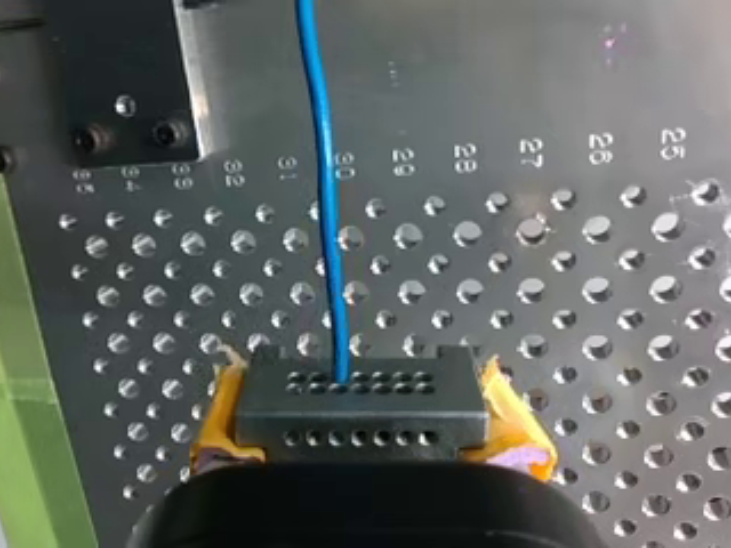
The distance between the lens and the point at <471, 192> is 0.224 m.
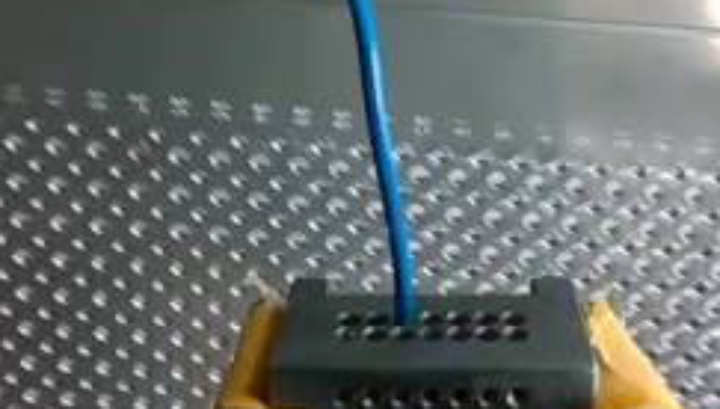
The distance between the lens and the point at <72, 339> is 0.487 m.
